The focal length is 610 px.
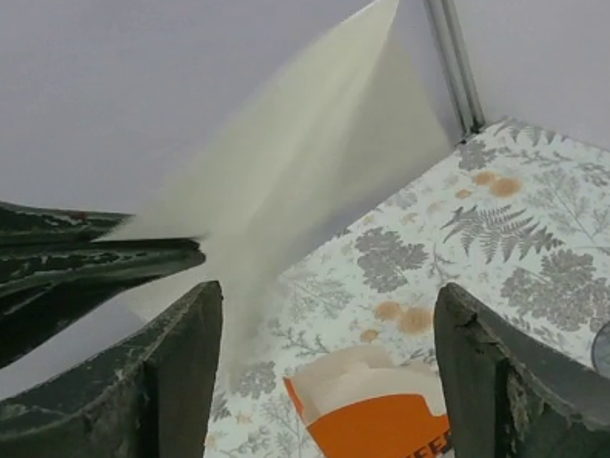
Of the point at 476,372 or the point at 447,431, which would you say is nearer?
the point at 476,372

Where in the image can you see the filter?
[293, 142]

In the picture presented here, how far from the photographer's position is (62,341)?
0.78 m

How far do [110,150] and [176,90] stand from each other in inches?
4.18

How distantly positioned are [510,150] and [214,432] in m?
0.54

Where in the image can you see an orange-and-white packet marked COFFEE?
(375,434)

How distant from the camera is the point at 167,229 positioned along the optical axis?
15.9 centimetres

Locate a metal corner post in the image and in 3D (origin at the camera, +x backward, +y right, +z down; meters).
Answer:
[438,10], at (-0.846, 0.190, -0.311)

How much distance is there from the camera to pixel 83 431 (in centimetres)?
7.0

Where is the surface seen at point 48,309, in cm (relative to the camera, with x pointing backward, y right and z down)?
(-17.0, -7.1, 2.2)

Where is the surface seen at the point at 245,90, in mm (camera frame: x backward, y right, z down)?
(-776, -75, -177)

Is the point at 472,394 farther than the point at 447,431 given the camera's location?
No

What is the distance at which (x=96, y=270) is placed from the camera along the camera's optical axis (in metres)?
0.15

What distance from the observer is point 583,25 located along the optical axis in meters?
0.68

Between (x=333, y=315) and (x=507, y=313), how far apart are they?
0.21 m

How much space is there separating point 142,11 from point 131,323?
39.7 centimetres

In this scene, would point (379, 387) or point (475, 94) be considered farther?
point (475, 94)

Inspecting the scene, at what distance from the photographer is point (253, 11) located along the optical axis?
74.2 centimetres

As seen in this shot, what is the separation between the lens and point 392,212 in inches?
33.00

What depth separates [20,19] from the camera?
630mm
